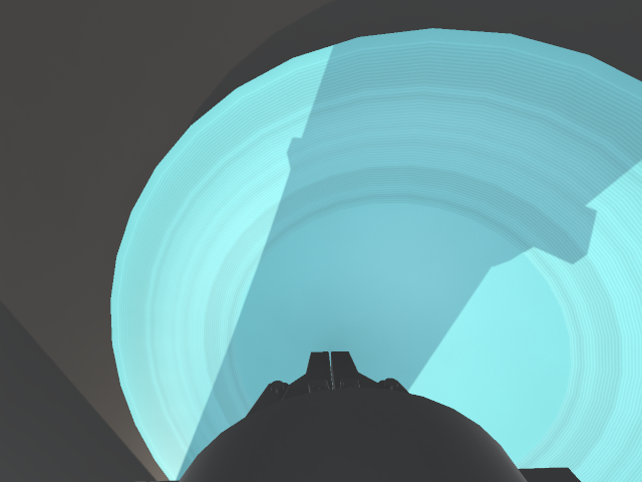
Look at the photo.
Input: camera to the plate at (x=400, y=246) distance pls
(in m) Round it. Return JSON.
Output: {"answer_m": 0.12}
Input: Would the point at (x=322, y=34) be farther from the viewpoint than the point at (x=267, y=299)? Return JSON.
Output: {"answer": false}
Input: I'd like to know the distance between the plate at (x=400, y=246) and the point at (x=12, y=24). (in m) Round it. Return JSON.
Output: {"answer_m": 0.20}
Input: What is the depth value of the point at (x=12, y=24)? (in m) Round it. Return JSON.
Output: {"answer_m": 0.13}
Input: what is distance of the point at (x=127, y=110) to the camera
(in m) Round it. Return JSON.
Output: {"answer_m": 0.13}
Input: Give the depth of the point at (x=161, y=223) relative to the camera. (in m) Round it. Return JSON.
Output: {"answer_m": 0.12}
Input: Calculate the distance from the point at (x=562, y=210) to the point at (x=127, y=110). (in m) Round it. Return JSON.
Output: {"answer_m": 0.18}
